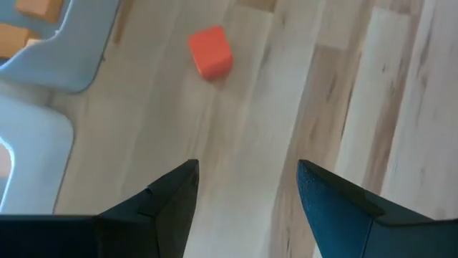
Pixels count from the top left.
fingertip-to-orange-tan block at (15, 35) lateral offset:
0.202 m left.
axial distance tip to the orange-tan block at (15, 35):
0.123 m.
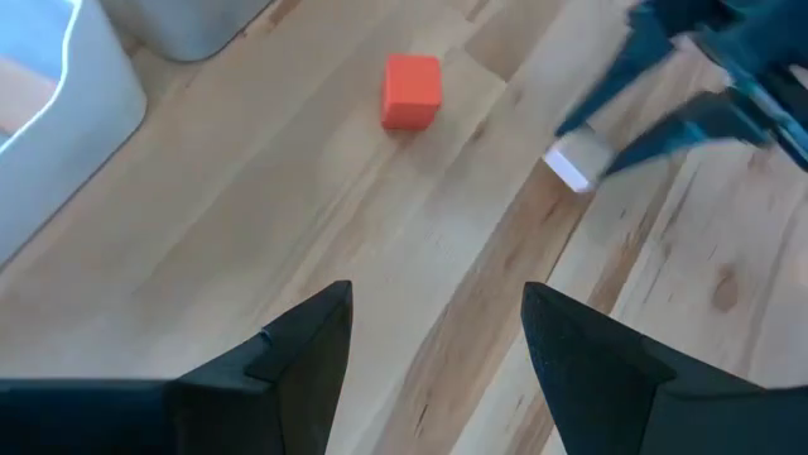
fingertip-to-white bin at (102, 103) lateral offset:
0.147 m left.
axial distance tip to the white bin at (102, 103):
0.094 m.
